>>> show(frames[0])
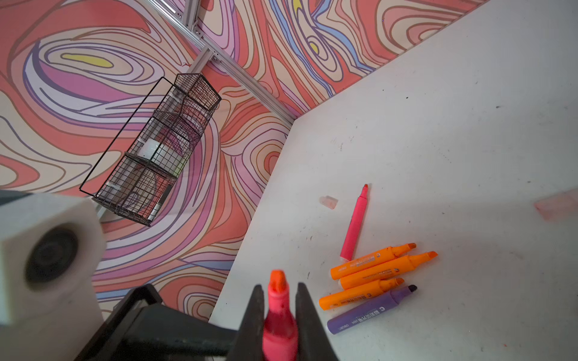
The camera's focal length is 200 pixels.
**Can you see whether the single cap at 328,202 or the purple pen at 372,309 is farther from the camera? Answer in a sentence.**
The single cap is deeper.

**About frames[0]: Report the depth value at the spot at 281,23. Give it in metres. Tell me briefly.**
About 0.546 m.

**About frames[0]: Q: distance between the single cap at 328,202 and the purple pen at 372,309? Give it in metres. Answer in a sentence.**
It's about 0.194 m.

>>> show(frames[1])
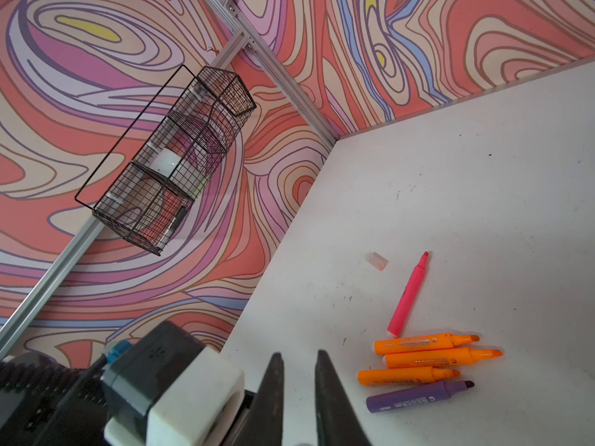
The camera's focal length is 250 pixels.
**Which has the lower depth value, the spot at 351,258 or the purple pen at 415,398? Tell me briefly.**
Going with the purple pen at 415,398.

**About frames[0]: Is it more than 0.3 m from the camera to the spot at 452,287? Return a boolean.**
False

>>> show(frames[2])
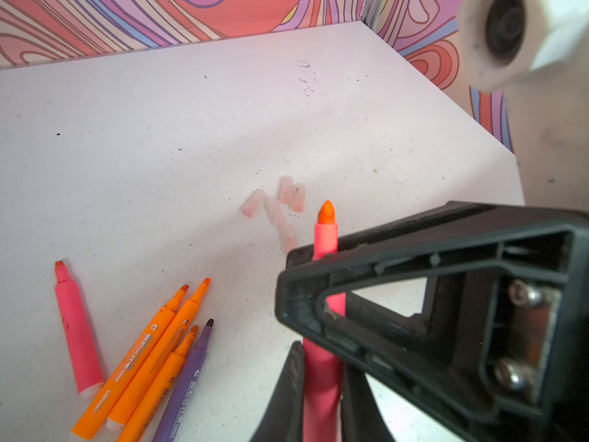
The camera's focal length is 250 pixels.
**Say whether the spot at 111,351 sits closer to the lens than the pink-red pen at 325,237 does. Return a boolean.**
False

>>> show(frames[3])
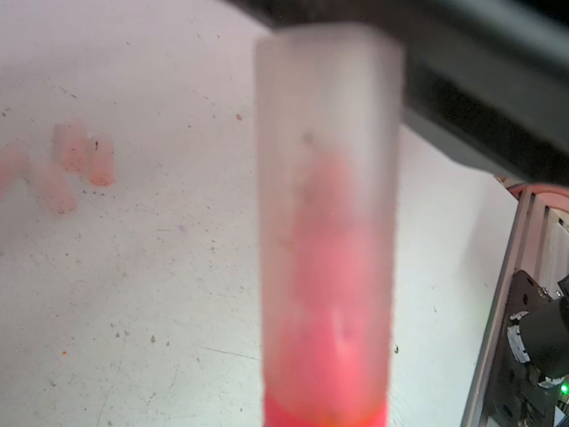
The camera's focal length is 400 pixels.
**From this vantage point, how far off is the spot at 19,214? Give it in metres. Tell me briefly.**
About 0.266 m.

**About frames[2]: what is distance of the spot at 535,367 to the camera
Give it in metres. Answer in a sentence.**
The camera is 0.059 m from the spot at 535,367.

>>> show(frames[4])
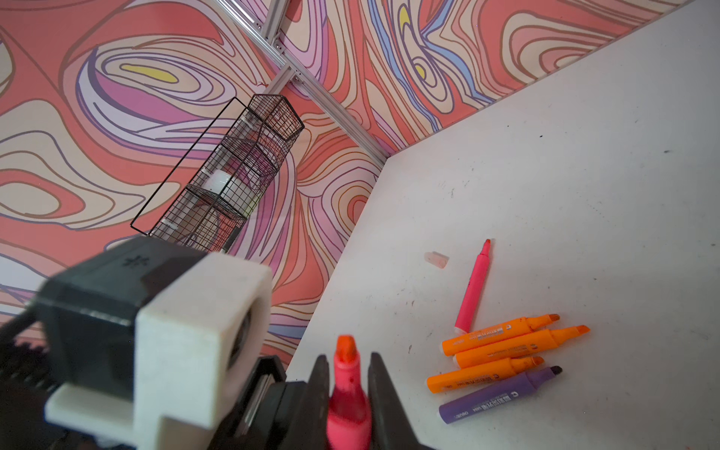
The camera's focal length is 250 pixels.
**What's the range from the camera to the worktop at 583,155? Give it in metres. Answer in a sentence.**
The camera is 0.302 m from the worktop at 583,155.

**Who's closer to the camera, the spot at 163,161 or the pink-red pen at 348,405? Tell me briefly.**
The pink-red pen at 348,405.

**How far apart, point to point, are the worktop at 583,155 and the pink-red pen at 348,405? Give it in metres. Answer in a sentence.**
I get 0.390 m.

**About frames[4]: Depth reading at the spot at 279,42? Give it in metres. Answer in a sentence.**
I'd estimate 0.689 m.

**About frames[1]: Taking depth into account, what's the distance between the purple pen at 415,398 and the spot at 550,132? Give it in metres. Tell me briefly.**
Best guess: 0.364 m.

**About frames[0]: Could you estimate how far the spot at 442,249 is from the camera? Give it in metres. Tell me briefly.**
0.216 m from the camera.

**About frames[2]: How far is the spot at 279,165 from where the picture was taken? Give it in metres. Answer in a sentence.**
The camera is 0.367 m from the spot at 279,165.

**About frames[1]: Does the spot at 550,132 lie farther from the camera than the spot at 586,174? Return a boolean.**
True

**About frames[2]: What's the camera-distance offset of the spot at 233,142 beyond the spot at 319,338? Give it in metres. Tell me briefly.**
Something like 0.298 m.

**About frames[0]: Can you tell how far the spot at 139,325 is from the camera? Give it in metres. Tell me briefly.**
About 0.105 m from the camera.

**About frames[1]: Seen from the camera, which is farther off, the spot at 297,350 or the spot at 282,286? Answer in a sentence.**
I'd go with the spot at 282,286.

